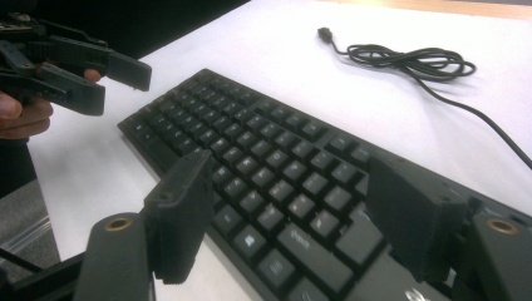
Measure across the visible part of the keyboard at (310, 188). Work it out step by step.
True size ~ 12.4 cm
Endpoints: (229, 257), (366, 142)
Apparent size = sqrt((366 - 229)**2 + (257 - 142)**2) = 179 px
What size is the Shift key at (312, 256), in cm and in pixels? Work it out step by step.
True size ~ 4.3 cm
Endpoints: (283, 232), (345, 284)
Apparent size = sqrt((345 - 283)**2 + (284 - 232)**2) = 81 px
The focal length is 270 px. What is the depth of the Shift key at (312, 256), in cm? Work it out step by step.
Distance from the camera = focal length * true size / apparent size = 270 * 4.3 / 81 = 14.3 cm
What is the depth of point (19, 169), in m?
1.133
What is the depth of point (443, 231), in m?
0.066
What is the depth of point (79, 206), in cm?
24.6
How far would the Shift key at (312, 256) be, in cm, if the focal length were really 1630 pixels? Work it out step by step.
Distance from the camera = focal length * true size / apparent size = 1630 * 4.3 / 81 = 86.5 cm
